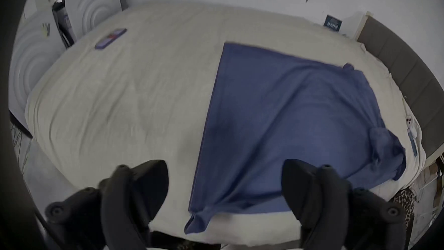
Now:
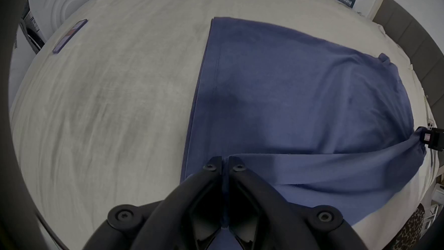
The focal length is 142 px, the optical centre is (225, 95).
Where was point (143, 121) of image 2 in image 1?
[190, 85]
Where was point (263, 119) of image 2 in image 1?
[248, 87]
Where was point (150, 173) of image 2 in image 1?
[194, 105]
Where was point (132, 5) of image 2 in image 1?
[167, 26]
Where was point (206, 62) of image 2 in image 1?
[221, 64]
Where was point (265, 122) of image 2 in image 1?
[249, 88]
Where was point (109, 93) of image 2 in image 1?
[167, 73]
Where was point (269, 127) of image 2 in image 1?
[251, 90]
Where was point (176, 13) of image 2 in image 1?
[201, 37]
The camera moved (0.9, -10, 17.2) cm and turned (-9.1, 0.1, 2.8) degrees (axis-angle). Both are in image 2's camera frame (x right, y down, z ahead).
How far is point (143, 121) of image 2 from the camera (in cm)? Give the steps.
In image 1: (190, 85)
Lens distortion: too large to triangulate
Depth by eye ≈ 14.3 cm
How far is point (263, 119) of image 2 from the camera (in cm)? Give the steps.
In image 1: (248, 87)
Lens distortion: small
With the camera's turn undone = (248, 87) rotated by (9.1, -0.1, -2.8) degrees = (247, 63)
Disparity in y = 63 - 119 = -56 px
Pixels from centre = 63 - 95 = -32 px
Depth = (focal length * move down - pixels from centre * move ahead) / disparity = (142 * (-10) - (-32) * 17.2) / (-56) = (-1420 - (-550.4)) / (-56) = -869.6 / (-56) = 15.5 cm
